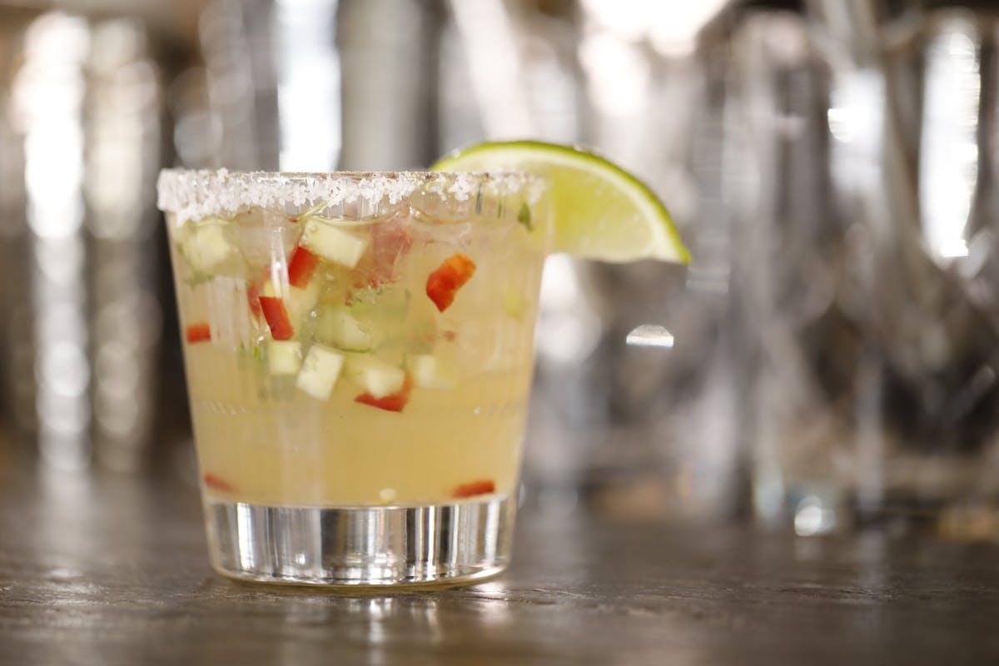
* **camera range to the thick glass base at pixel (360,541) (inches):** 16.8
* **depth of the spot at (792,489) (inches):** 21.8
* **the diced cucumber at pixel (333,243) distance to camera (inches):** 16.6
